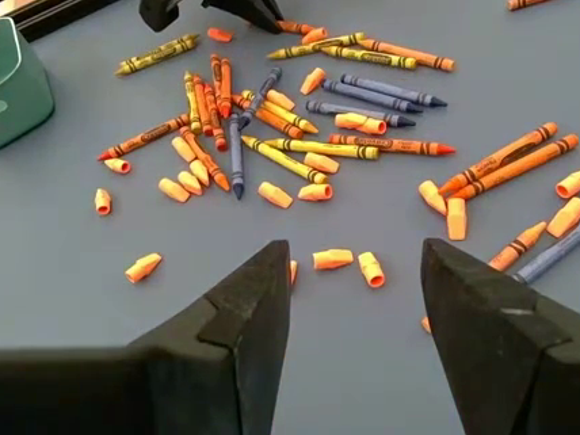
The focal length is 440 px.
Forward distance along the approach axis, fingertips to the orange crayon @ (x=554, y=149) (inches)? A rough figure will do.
7 in
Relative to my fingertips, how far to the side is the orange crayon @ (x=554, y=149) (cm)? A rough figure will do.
right: 14 cm
